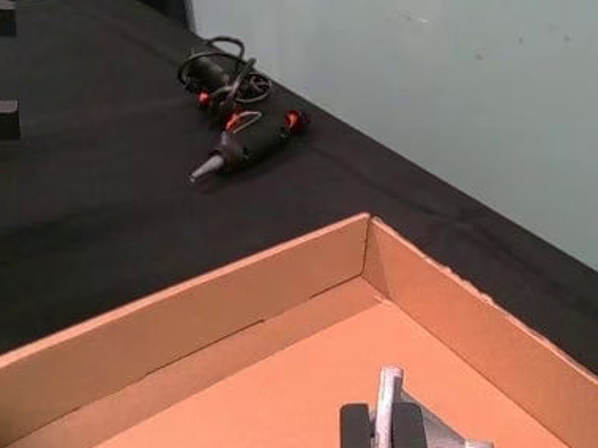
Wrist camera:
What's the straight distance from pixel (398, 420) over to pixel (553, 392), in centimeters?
14.8
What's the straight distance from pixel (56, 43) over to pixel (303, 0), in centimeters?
45.6
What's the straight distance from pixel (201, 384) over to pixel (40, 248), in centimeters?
13.9
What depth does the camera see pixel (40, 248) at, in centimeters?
35.7
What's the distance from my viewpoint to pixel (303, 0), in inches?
37.8
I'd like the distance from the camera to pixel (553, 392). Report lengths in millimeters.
266
